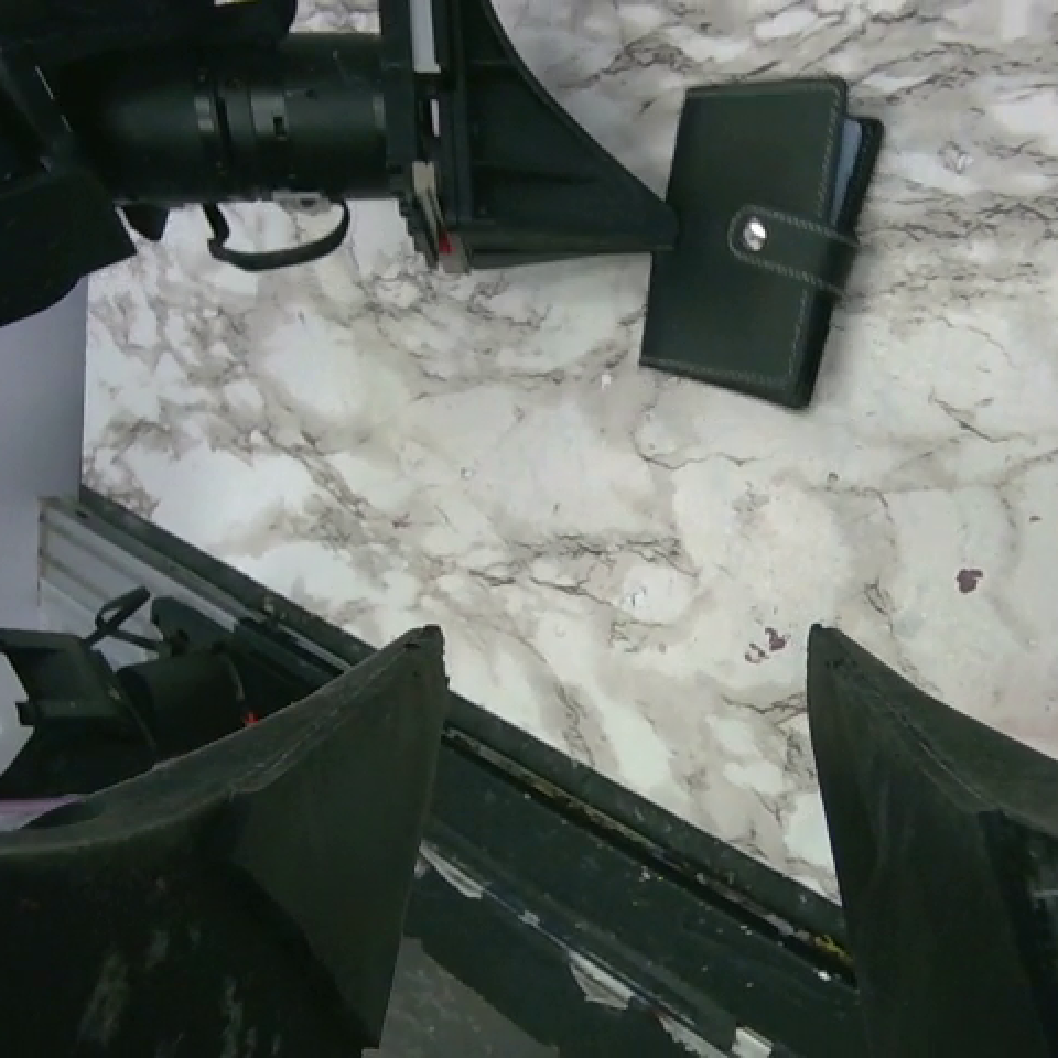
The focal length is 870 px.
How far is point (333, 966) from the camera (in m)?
0.097
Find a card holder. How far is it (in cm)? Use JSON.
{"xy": [770, 175], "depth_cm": 29.8}
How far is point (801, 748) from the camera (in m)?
0.341
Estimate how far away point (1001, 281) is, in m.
0.282
